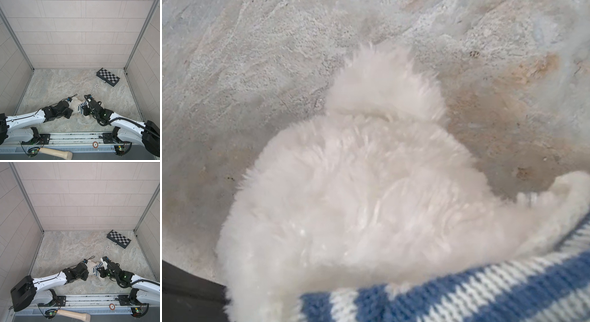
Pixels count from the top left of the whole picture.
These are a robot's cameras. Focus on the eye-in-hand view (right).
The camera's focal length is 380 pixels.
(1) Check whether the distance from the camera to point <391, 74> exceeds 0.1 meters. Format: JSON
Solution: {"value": true}
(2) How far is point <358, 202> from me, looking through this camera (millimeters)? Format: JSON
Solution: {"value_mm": 131}
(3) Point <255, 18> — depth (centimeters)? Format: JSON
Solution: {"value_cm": 38.9}
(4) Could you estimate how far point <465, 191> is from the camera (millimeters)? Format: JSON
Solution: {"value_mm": 127}
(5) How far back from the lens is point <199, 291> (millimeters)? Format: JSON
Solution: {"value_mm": 151}
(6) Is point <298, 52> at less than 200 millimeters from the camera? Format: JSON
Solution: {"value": false}
